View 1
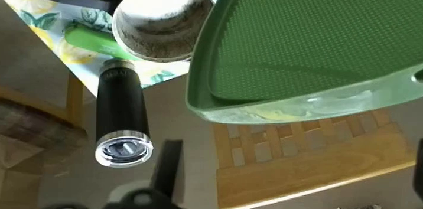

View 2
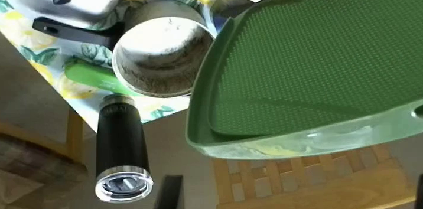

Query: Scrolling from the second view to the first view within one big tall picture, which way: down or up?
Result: Down.
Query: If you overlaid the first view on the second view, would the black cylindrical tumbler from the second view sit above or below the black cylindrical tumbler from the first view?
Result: Below.
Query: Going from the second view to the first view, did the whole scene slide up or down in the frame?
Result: Up.
